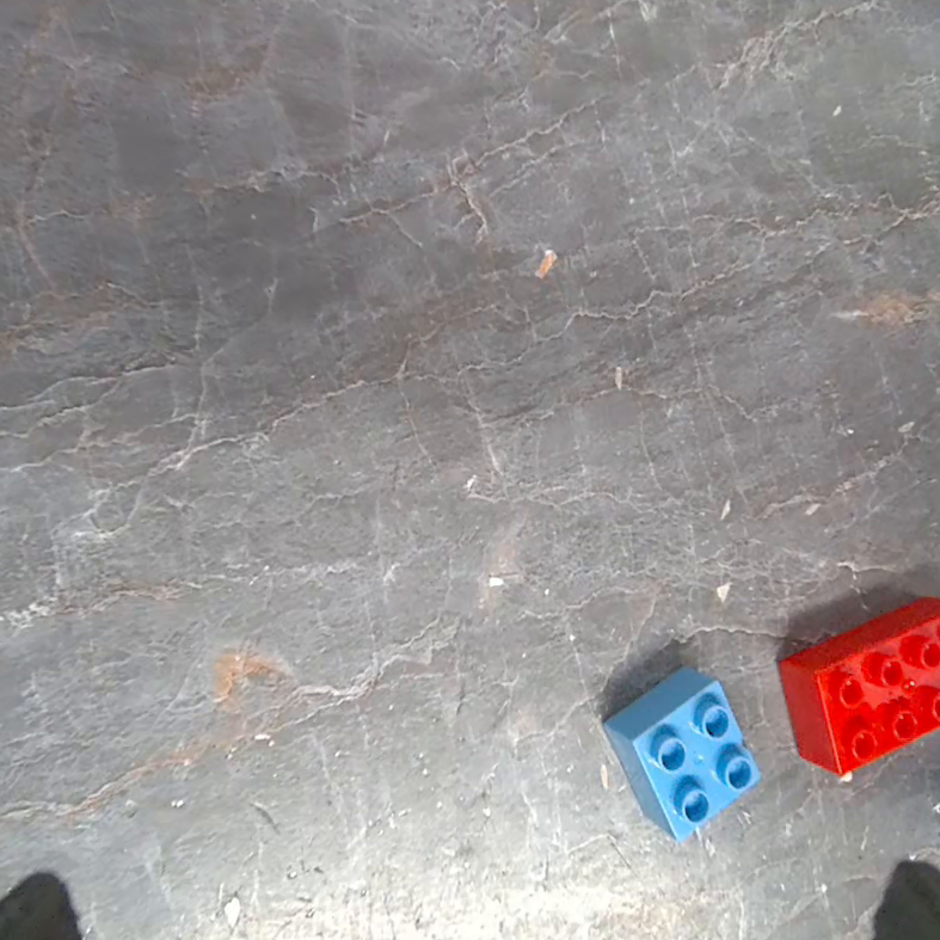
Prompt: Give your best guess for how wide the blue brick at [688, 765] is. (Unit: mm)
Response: 36 millimetres

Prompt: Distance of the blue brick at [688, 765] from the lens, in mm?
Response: It's about 227 millimetres away.

